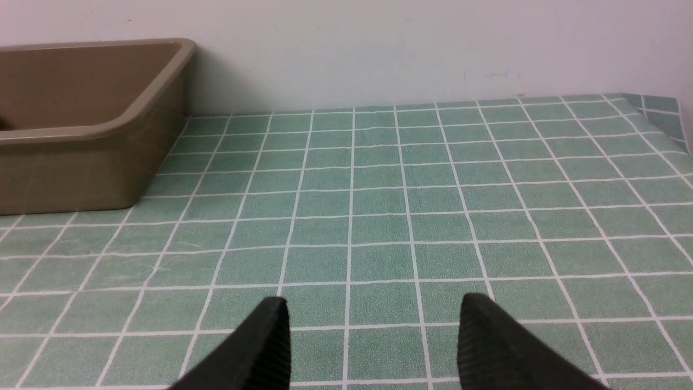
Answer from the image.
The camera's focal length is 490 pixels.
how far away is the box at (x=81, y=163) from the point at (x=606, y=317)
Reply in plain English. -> Roughly 396 millimetres.
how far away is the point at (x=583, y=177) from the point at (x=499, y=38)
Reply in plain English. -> Roughly 195 millimetres.
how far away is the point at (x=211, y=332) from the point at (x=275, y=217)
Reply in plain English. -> Roughly 125 millimetres.
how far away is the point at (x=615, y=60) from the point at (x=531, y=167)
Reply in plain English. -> Roughly 208 millimetres.
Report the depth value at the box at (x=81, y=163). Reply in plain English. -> 393 millimetres from the camera.
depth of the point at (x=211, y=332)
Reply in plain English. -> That's 318 millimetres.
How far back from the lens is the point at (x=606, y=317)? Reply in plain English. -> The camera is 309 millimetres from the point at (x=606, y=317).
